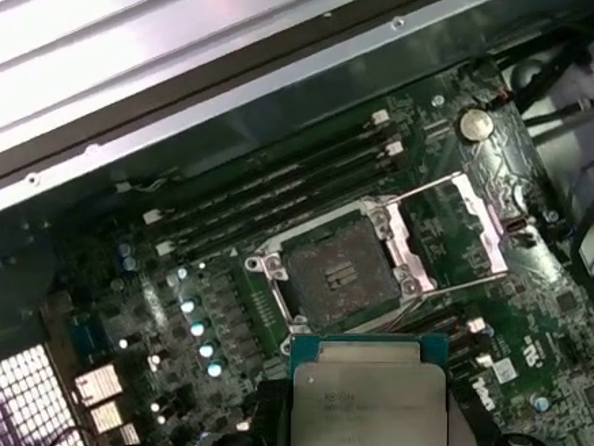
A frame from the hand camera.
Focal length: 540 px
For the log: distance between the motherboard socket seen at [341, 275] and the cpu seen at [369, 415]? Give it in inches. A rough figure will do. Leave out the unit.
7
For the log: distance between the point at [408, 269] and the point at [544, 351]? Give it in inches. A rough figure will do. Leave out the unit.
4
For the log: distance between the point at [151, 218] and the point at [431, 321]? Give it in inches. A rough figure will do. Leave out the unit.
7
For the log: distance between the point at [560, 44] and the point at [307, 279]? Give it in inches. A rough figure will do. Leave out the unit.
9
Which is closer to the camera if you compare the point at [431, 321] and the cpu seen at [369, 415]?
cpu seen at [369, 415]
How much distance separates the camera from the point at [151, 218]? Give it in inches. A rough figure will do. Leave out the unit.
13
